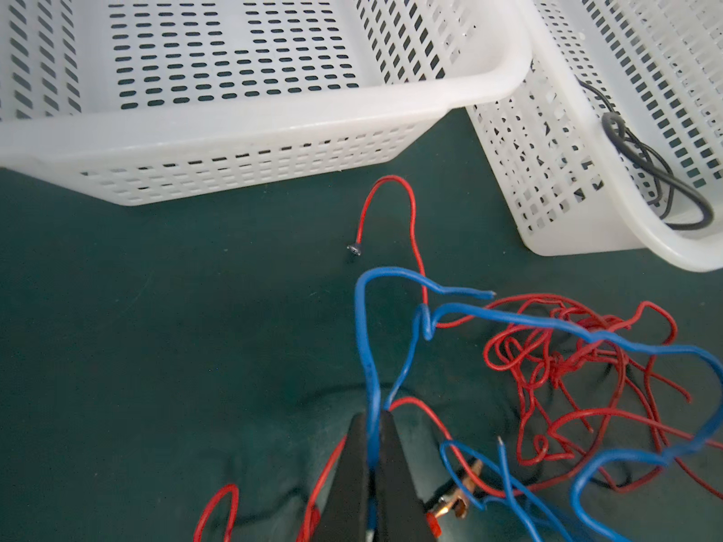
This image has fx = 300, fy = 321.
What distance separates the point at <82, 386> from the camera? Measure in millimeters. about 164 mm
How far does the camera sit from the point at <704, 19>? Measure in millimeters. about 250 mm
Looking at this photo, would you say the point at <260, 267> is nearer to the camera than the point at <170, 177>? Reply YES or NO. NO
